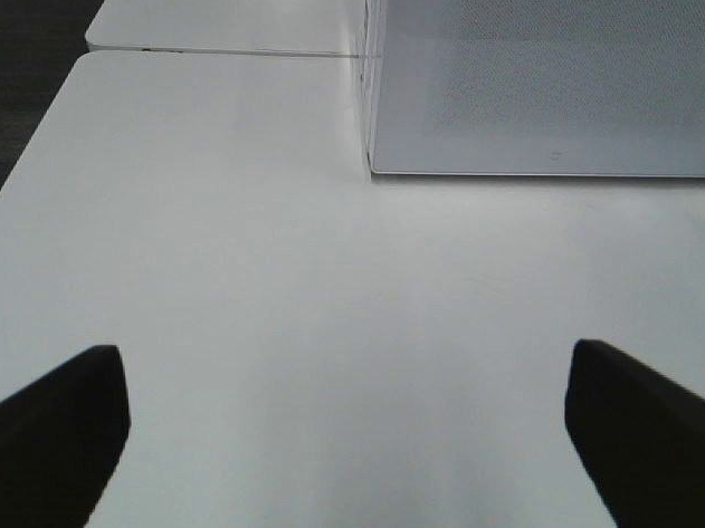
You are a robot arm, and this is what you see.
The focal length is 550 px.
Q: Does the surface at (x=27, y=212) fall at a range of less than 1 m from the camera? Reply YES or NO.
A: YES
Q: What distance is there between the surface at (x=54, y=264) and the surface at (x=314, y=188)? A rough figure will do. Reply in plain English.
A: They're about 0.23 m apart.
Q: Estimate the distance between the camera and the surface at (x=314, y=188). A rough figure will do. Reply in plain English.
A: It's 0.51 m away.
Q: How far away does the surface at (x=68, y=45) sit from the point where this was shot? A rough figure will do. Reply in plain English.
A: 1.79 m or so.
